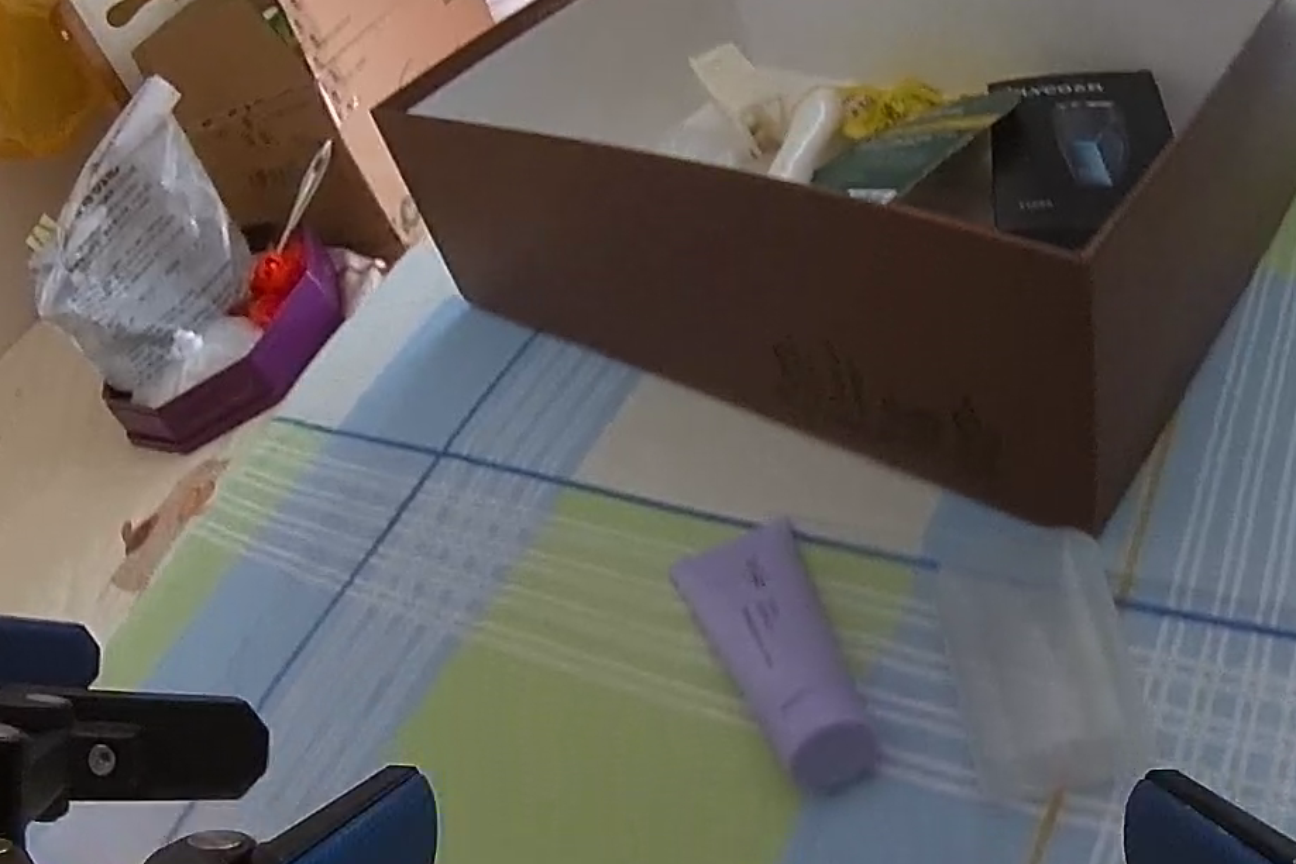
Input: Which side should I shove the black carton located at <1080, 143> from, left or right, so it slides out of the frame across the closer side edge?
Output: Left.
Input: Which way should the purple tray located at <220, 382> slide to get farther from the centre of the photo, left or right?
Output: Left.
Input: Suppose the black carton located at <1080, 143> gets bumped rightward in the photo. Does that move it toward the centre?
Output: No.
